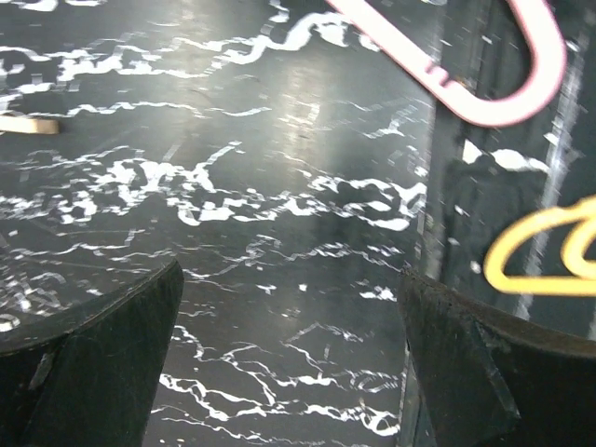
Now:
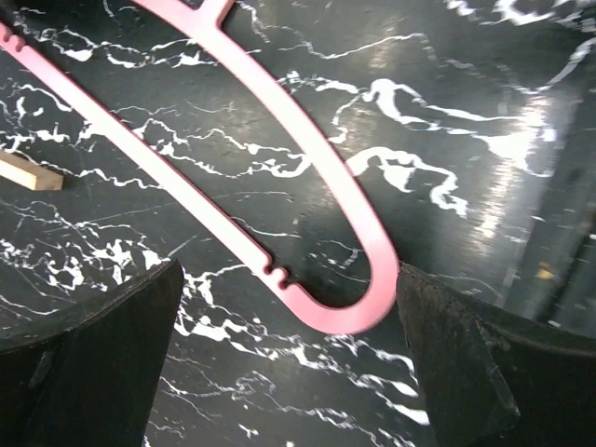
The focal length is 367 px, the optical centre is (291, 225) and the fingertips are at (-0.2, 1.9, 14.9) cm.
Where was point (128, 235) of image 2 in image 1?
[126, 154]
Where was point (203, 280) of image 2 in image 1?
[199, 172]
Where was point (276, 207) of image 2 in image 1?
[245, 89]
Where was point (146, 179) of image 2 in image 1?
[131, 100]
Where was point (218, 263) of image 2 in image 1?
[209, 152]
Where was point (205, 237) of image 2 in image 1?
[194, 133]
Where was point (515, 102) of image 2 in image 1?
out of view
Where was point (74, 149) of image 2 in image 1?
[60, 93]
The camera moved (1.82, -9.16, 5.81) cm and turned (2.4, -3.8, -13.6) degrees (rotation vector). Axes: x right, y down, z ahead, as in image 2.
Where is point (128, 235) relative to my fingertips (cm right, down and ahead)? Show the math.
Same point in image 1: (126, 154)
Lens distortion: small
Without the rotation = (126, 154) rotated by (-2.4, 3.8, 13.6) degrees = (174, 139)
Disparity in y = 139 - 235 = -96 px
Pixels from centre = 139 - 225 = -86 px
Depth = (focal length * move down - pixels from centre * move ahead) / disparity = (367 * (-9.16) - (-86) * 5.81) / (-96) = (-3361.72 - (-499.66)) / (-96) = -2862.06 / (-96) = 29.8 cm
Right of the camera: about -13.4 cm
Down from the camera: about 0.8 cm
Offset = (right, down, depth) - fingertips = (-13.4, 0.8, 29.8) - (-0.2, 1.9, 14.9) = (-13.2, -1.1, 14.9) cm
Between the fingers? no
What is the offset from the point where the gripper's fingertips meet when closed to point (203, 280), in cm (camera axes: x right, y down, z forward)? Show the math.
Same point in image 1: (199, 172)
Lens distortion: small
Without the rotation = (199, 172) rotated by (-2.4, 3.8, 13.6) degrees = (238, 171)
Disparity in y = 171 - 280 = -109 px
Pixels from centre = 171 - 225 = -54 px
Depth = (focal length * move down - pixels from centre * move ahead) / disparity = (367 * (-9.16) - (-54) * 5.81) / (-109) = (-3361.72 - (-313.74)) / (-109) = -3047.98 / (-109) = 28.0 cm
Right of the camera = (x - centre x) * depth / focal length = (203 - 291) * 28.0 / 367 = -6.7 cm
Down from the camera = (y - centre y) * depth / focal length = (280 - 225) * 28.0 / 367 = 4.2 cm
Offset = (right, down, depth) - fingertips = (-6.7, 4.2, 28.0) - (-0.2, 1.9, 14.9) = (-6.5, 2.3, 13.1) cm
Between the fingers? no
